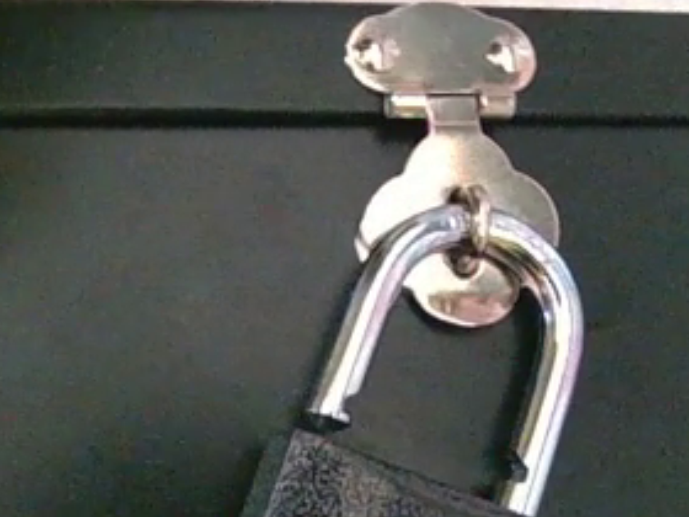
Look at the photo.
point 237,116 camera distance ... 4.3 in
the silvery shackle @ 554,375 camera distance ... 4.0 in
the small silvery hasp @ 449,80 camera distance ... 4.5 in
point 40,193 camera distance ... 4.1 in
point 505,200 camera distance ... 4.3 in
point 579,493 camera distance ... 4.2 in
